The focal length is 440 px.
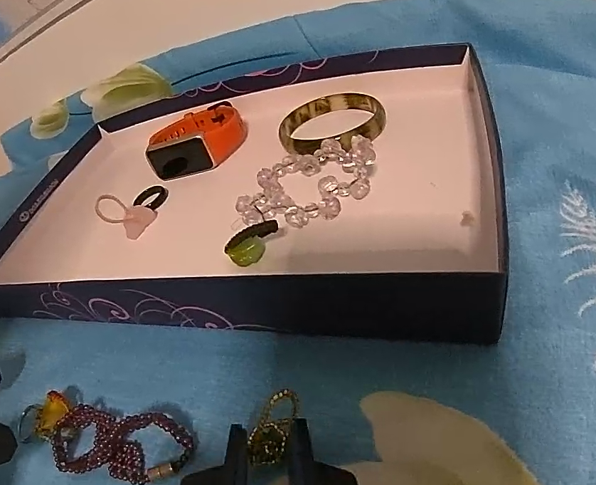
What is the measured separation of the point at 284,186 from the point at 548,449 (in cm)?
16.8

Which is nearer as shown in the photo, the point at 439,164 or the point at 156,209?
the point at 439,164

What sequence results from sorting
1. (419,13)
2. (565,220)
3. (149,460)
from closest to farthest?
(149,460), (565,220), (419,13)

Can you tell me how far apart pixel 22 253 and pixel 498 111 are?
1.021ft

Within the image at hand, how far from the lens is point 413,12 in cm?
29.2

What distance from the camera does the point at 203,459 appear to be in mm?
125

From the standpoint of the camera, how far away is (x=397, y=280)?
11.6 cm

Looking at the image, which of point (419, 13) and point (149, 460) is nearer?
point (149, 460)

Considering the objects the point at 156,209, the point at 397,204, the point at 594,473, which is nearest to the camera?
the point at 594,473

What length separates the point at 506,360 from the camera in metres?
0.119

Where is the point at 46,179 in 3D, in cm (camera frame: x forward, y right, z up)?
(29.6, -19.0, 5.7)

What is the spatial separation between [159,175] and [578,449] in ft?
0.853

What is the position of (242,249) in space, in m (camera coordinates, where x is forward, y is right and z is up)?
(0.181, -0.023, -0.003)

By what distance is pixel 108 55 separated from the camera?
0.412m

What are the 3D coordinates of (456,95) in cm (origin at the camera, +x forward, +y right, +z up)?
(24.4, 9.6, 9.3)

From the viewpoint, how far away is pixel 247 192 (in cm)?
22.8

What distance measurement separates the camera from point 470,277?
4.24 inches

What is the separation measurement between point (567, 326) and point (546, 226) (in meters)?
0.048

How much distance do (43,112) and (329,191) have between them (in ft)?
1.496

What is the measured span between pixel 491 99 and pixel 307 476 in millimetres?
231

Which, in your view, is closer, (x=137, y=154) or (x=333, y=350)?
(x=333, y=350)

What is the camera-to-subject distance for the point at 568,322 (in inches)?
4.77

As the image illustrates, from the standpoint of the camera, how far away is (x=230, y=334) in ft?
0.527
